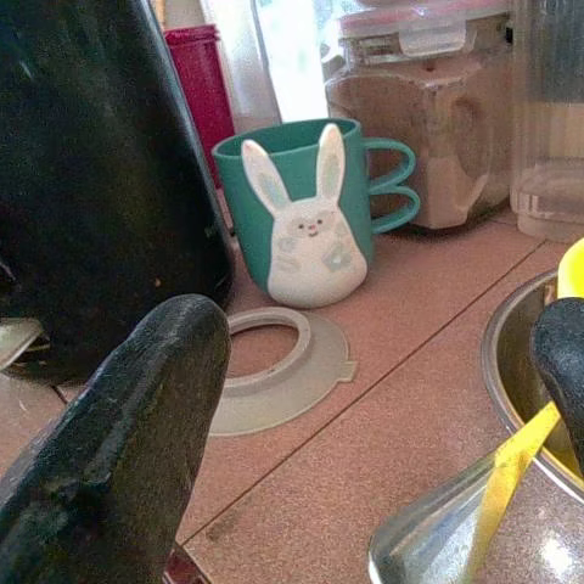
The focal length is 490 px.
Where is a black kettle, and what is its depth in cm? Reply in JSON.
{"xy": [91, 222], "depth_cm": 22.3}
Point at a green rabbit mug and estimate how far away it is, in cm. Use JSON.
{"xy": [299, 187], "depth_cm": 24.2}
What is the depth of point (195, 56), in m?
0.497
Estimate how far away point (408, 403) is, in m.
0.211
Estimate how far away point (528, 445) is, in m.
0.131
